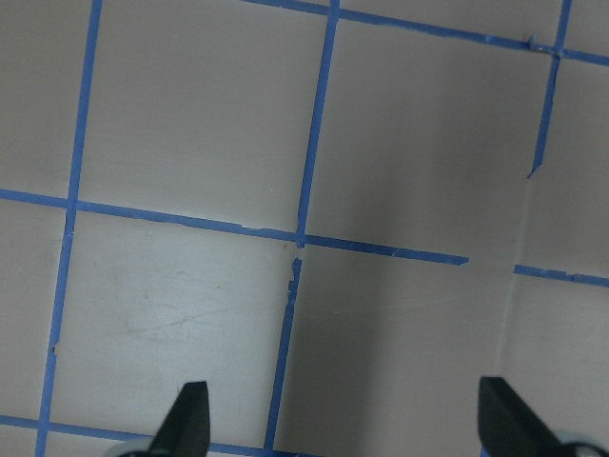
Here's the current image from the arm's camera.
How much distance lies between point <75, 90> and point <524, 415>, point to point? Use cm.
approx 48.8 cm

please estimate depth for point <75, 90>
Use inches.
Approximately 17.9 in.

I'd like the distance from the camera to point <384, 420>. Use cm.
Roughly 48.7 cm.

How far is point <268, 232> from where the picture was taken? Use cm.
I'd estimate 47.1 cm.

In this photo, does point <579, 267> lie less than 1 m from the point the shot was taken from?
yes

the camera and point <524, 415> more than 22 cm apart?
no

